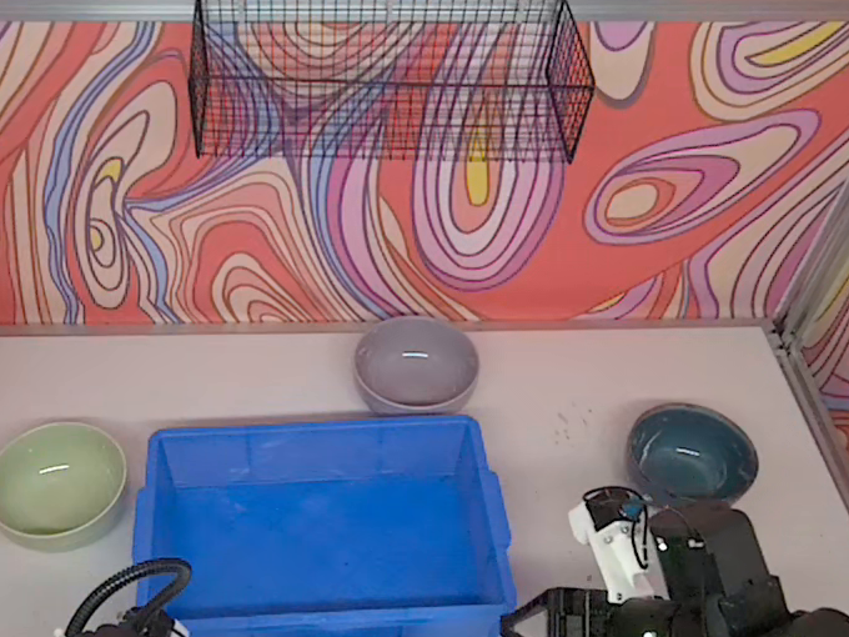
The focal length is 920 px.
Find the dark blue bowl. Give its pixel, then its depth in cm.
(673, 446), 107.5 cm
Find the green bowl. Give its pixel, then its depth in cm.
(50, 485), 105.3 cm
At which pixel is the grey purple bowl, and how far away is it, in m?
(420, 365), 1.158 m
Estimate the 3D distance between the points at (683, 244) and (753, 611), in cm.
69.8
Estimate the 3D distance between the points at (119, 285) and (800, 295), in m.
0.924
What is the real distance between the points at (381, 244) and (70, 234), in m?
0.399
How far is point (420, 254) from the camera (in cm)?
121.0
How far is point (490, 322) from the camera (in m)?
1.284
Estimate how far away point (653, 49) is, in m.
1.006
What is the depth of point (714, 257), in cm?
122.0
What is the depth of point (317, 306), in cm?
126.2
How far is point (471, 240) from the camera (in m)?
1.188
